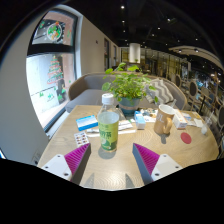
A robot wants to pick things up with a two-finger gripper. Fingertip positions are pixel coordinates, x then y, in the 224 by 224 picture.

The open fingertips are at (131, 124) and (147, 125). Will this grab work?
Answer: Yes

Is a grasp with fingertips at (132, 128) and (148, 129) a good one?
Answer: No

